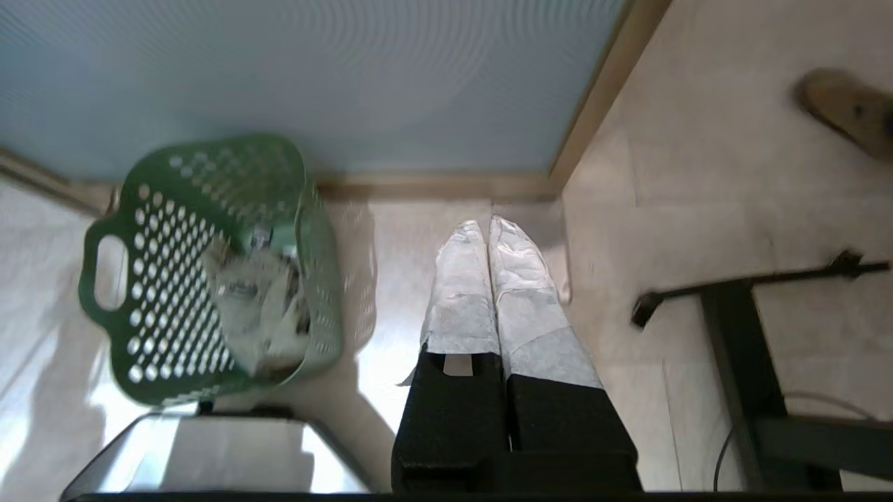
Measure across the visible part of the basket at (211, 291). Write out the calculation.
Real span ~ 42.2 cm
Edge pixels: (181, 146), (232, 392)
Apparent span = sqrt((232 - 181)**2 + (392 - 146)**2) = 251 px
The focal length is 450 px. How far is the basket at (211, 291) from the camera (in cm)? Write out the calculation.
Depth = focal length * real span / apparent span = 450 * 42.2 / 251 = 75.7 cm
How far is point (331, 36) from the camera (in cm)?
48.5
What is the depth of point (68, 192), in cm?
82.8
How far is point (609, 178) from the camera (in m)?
1.022
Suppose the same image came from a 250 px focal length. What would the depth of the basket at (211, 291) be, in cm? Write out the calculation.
Depth = focal length * real span / apparent span = 250 * 42.2 / 251 = 42.0 cm
